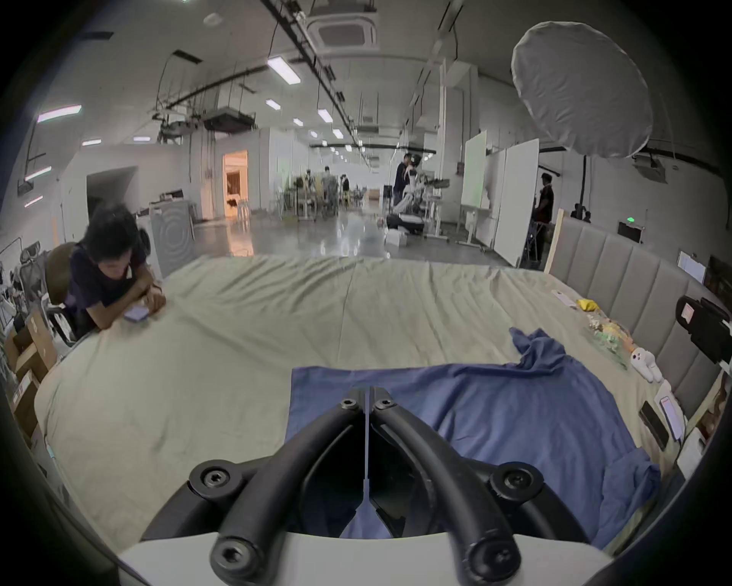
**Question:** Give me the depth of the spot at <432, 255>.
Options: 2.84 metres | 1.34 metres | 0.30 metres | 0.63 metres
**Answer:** 2.84 metres

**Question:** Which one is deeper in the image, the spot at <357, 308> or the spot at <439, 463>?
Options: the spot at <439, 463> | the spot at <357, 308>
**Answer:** the spot at <357, 308>

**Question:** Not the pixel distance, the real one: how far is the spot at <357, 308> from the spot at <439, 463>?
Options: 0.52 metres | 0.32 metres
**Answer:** 0.52 metres

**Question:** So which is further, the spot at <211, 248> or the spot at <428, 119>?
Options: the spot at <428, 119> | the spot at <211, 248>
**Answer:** the spot at <428, 119>

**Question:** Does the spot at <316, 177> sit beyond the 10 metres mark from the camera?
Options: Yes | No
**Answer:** No

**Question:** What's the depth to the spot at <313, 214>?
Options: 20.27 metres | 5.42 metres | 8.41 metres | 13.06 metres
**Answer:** 5.42 metres

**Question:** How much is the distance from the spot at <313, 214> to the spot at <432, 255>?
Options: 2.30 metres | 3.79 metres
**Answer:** 3.79 metres

